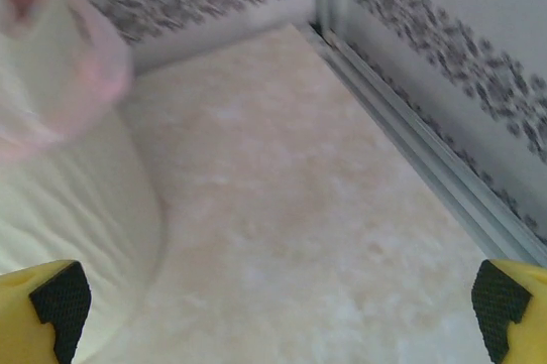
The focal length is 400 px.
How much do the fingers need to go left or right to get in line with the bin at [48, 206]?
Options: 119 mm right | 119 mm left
119 mm left

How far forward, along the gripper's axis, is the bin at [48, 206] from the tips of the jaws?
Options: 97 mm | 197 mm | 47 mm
97 mm

